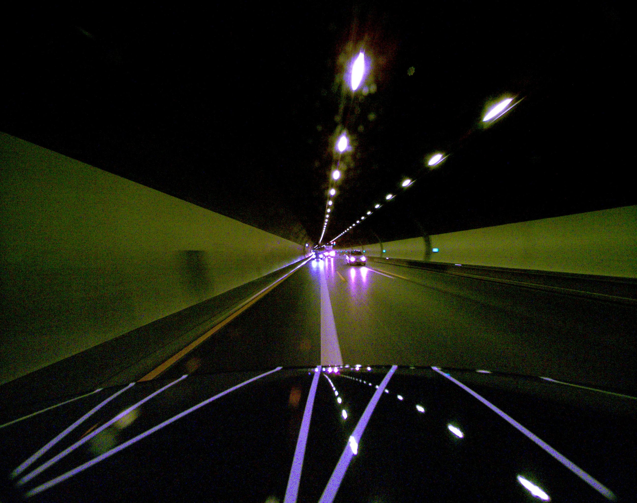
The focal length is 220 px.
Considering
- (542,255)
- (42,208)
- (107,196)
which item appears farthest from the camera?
(542,255)

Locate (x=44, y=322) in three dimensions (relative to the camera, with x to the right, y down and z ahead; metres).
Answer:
(-3.85, 0.96, 3.13)

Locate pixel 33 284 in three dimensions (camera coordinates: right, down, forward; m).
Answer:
(-3.95, 0.42, 3.09)

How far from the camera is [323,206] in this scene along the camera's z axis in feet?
91.1

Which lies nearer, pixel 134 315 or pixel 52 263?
pixel 52 263

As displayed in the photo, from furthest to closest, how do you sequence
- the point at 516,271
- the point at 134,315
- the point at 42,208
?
the point at 516,271, the point at 134,315, the point at 42,208

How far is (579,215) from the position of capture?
10.8 metres

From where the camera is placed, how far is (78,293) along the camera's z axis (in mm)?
3621

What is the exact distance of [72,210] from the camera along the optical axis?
140 inches

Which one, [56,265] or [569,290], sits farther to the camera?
[569,290]

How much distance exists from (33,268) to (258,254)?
11.0m

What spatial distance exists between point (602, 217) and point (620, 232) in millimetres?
833

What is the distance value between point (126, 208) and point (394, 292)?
8.61 m

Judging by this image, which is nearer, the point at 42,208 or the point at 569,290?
the point at 42,208

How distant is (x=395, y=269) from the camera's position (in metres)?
19.0

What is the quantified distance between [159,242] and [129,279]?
1.22m

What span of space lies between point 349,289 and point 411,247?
24.6 meters

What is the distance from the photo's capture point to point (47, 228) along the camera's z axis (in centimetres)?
326

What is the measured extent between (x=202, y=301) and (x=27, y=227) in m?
4.27

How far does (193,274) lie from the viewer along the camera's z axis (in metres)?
6.83

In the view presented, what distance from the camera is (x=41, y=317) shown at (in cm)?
310

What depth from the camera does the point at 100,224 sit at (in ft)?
13.3

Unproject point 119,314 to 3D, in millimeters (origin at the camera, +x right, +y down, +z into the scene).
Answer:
(-3768, 1137, 4216)
